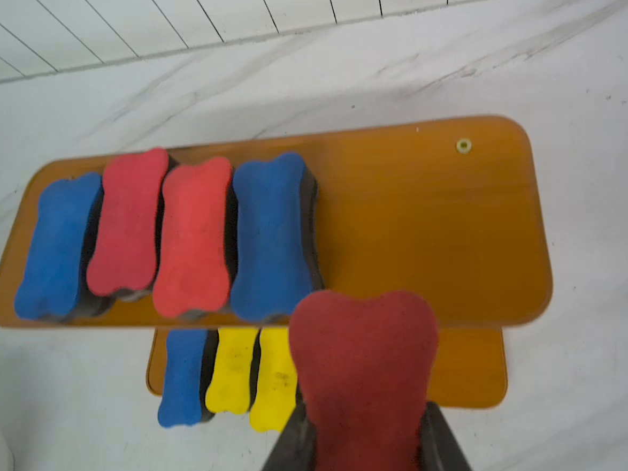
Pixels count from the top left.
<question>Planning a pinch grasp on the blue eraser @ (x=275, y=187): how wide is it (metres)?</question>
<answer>About 0.034 metres across.</answer>
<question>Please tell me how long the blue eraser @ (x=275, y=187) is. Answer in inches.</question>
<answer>Approximately 2.7 inches.</answer>
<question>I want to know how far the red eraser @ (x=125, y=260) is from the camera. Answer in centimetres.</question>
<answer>Maybe 17.3 centimetres.</answer>
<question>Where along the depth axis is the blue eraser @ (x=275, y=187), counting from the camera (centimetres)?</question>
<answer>17.0 centimetres from the camera.</answer>
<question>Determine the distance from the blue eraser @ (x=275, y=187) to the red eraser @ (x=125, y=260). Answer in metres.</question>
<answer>Somewhere around 0.080 metres.</answer>
